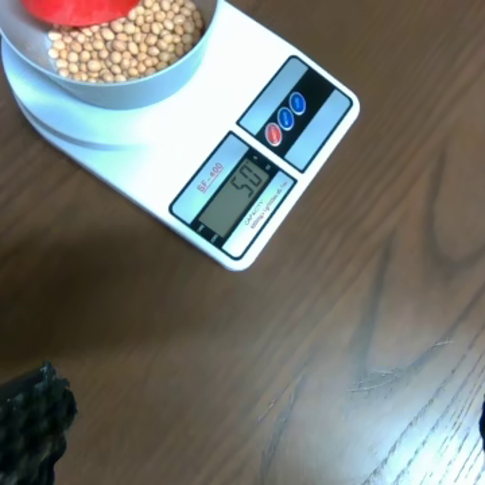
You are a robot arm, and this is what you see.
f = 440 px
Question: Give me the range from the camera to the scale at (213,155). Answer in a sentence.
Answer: Seen from the camera, the scale at (213,155) lies at a depth of 28.0 cm.

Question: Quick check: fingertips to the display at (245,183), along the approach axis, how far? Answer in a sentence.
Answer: Along where the gripper points, the separation between its tips and the display at (245,183) is 19.9 cm.

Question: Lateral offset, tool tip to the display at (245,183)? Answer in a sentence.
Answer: The TCP must translate sideways to align with the display at (245,183), by 2.3 cm left.

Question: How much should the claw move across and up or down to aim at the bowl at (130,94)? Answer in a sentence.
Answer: The alignment correction needed for the bowl at (130,94) in the tool frame is 8.1 cm left and 4.1 cm up.

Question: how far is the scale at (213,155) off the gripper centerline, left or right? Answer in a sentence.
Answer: The lateral offset of the scale at (213,155) from the gripper fingertips is 4.3 cm left.

